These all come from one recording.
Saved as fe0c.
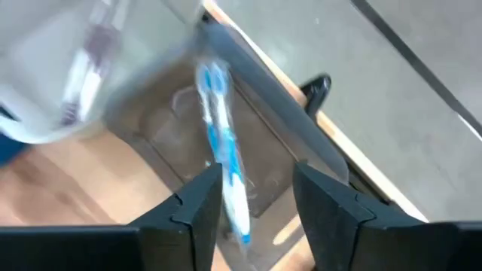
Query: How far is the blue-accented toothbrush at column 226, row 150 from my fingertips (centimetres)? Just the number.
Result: 14.3
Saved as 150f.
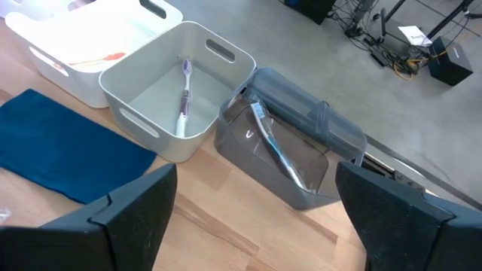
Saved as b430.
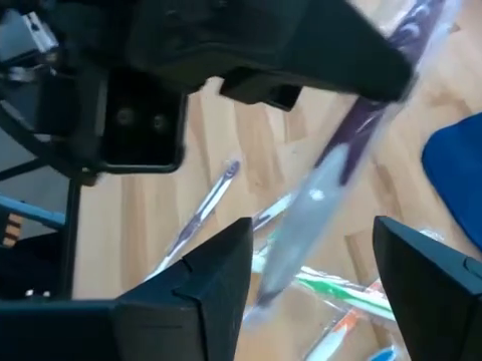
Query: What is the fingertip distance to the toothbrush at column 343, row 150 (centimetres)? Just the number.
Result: 2.8
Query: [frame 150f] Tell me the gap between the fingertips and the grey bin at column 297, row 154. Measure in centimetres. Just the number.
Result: 30.9
